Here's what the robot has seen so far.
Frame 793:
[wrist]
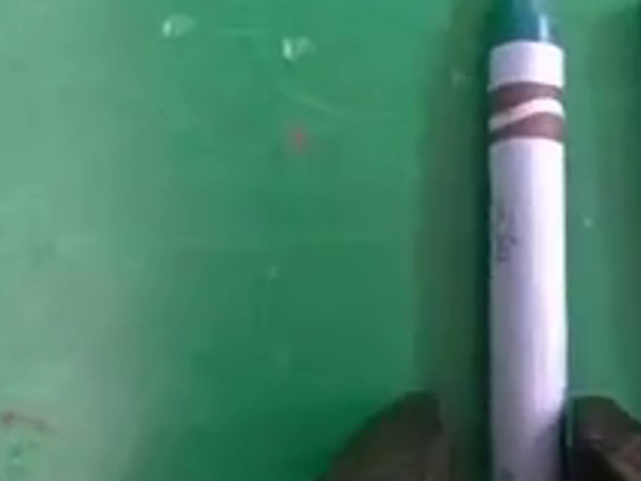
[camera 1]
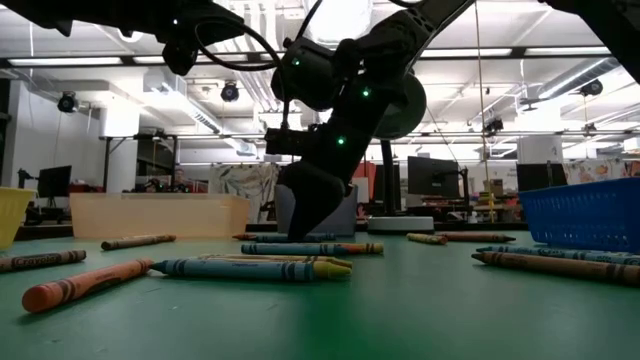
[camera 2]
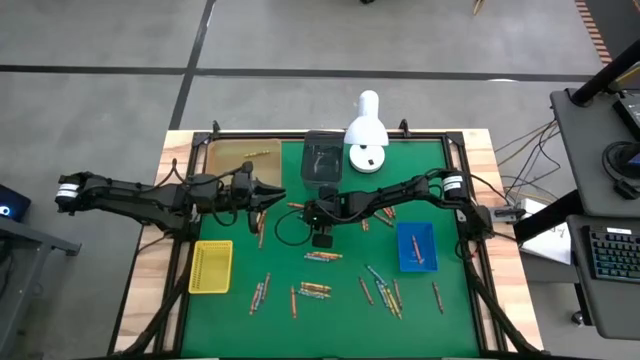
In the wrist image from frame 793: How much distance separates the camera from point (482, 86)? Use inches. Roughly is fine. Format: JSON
{"value_in": 4}
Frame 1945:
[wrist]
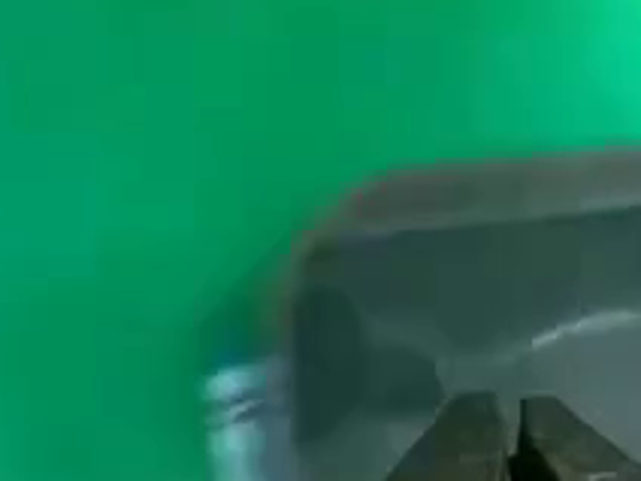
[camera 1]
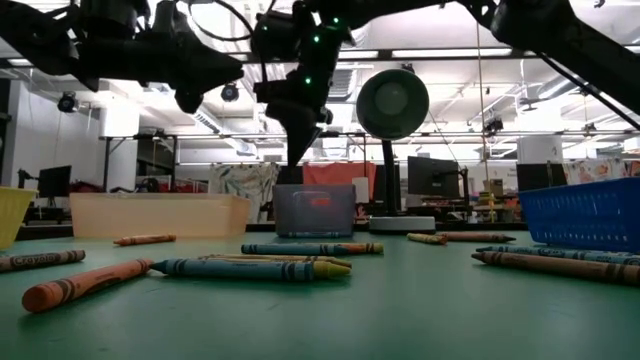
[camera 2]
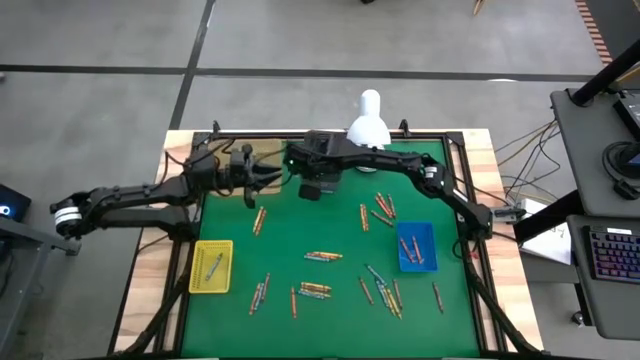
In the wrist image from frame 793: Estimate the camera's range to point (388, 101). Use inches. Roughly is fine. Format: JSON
{"value_in": 4}
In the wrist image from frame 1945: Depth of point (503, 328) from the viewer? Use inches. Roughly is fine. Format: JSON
{"value_in": 9}
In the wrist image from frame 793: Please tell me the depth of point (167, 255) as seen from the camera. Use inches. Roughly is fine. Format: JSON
{"value_in": 4}
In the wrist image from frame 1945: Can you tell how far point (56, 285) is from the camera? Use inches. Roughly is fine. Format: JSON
{"value_in": 8}
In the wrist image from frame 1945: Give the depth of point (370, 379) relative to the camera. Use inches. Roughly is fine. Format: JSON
{"value_in": 9}
